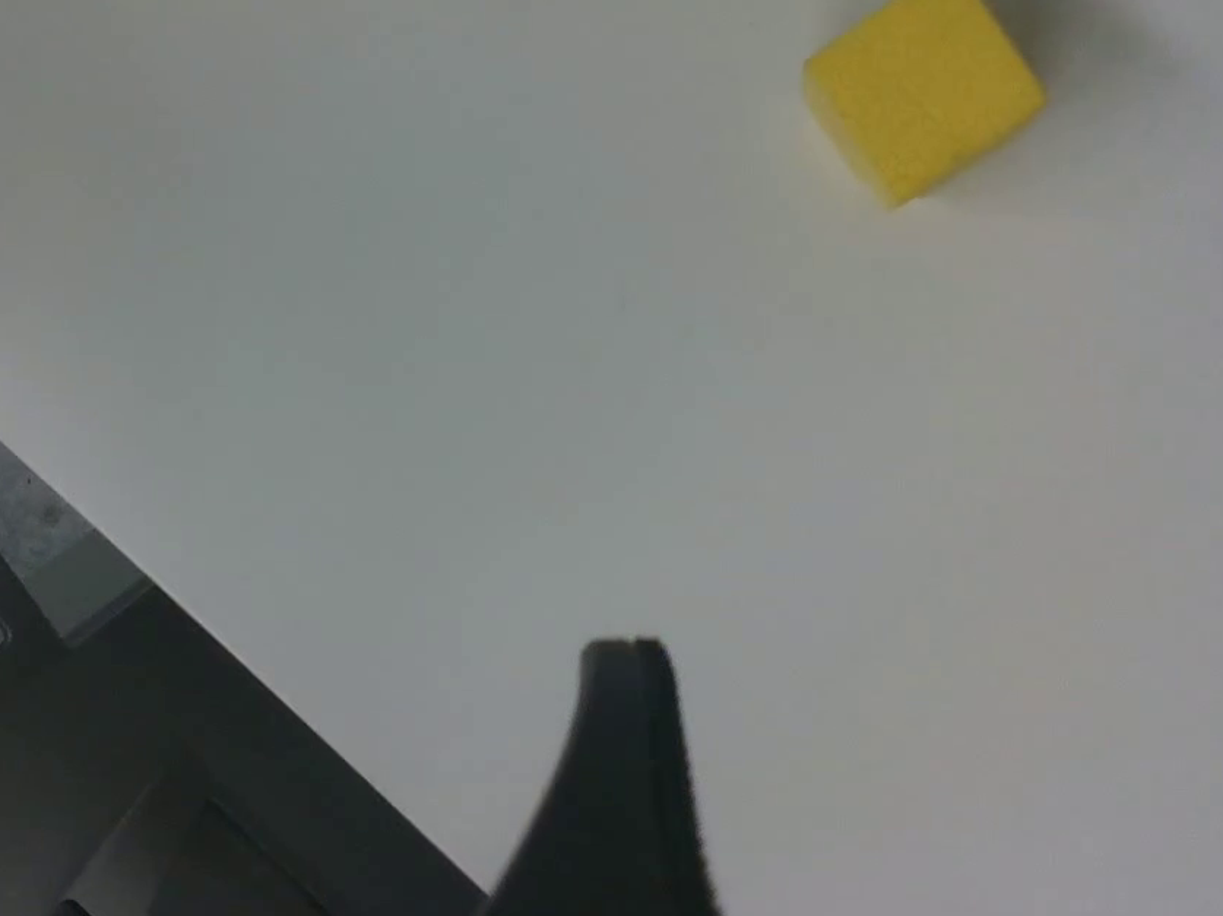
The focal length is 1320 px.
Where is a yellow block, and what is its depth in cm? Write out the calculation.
Location: (922, 85)
Endpoints: (869, 16), (971, 162)
Size in pixels = sqrt((971 - 869)^2 + (162 - 16)^2) = 178 px
True size ≈ 3.6 cm
Depth = focal length * true size / size in pixels = 1320 * 3.6 / 178 = 26.7 cm
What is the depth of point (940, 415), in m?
0.304
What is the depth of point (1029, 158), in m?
0.297
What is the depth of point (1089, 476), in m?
0.296
